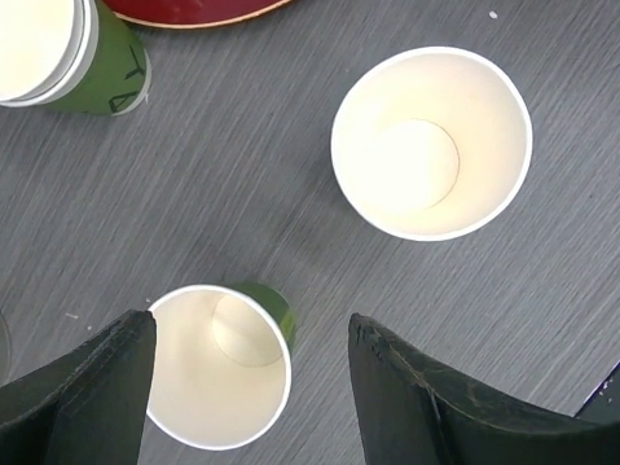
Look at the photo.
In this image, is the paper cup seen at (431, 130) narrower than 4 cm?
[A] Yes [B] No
[B]
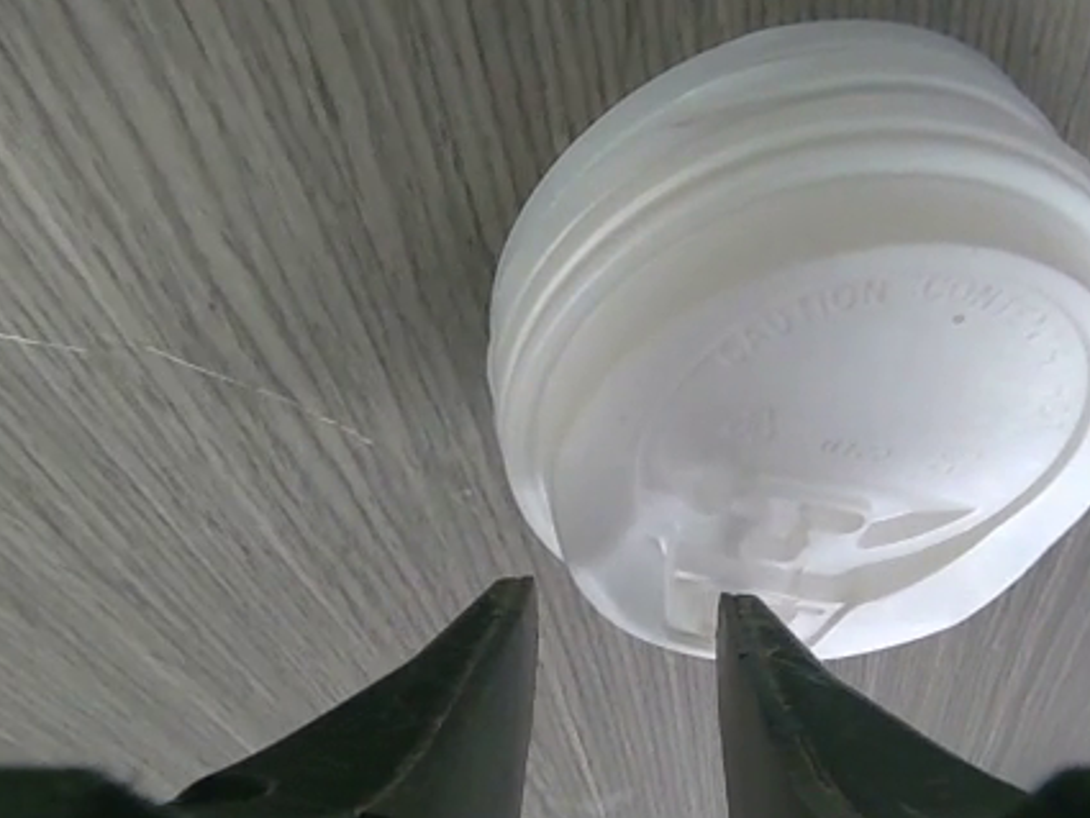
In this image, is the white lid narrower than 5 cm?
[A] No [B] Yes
[A]
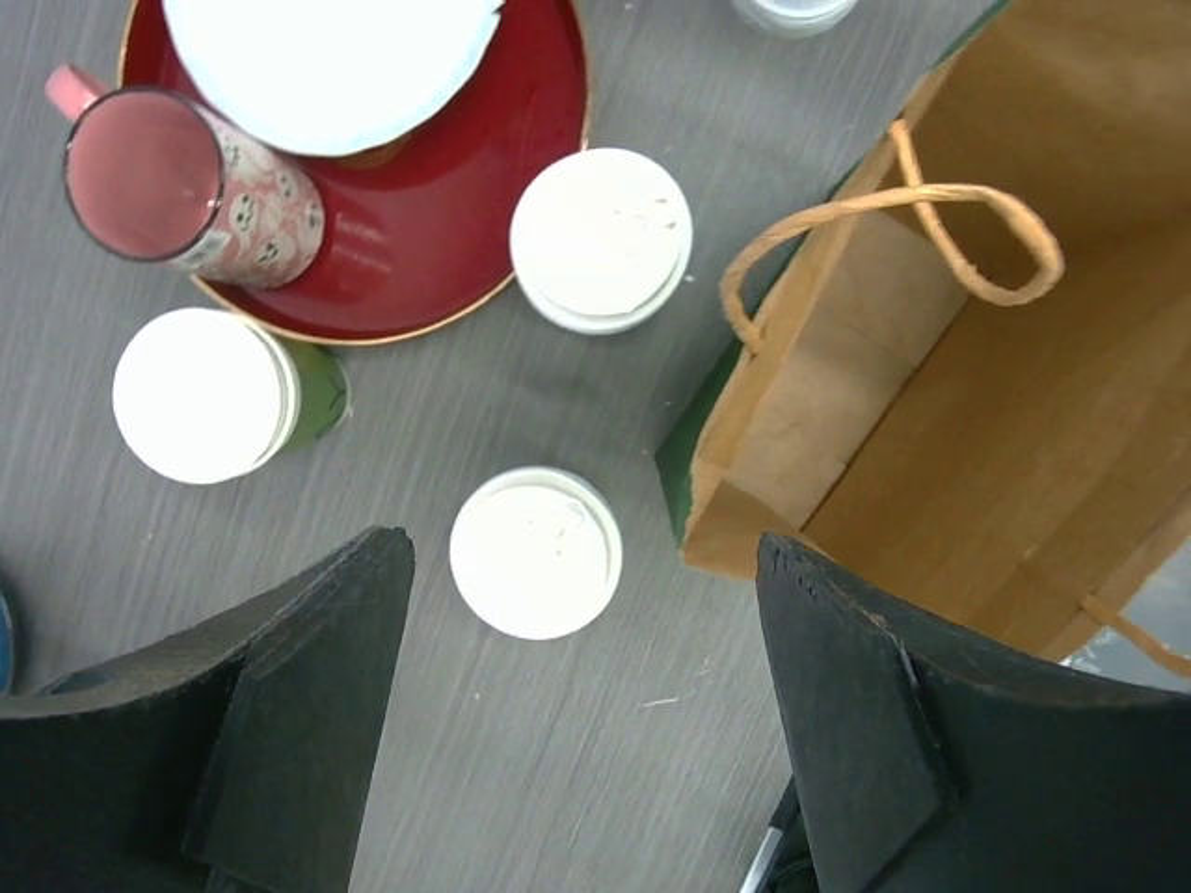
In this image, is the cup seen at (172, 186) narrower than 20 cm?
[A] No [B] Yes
[B]
